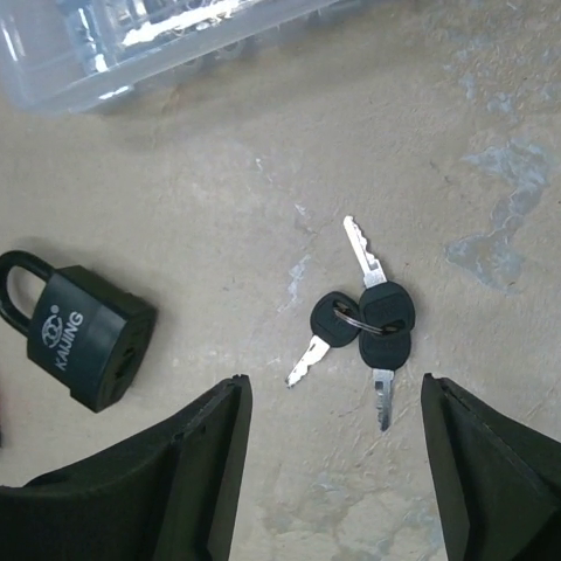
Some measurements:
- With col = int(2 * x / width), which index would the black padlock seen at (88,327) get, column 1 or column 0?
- Column 0.
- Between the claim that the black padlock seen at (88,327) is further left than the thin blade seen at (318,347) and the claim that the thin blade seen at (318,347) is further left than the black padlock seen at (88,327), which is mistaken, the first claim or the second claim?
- The second claim.
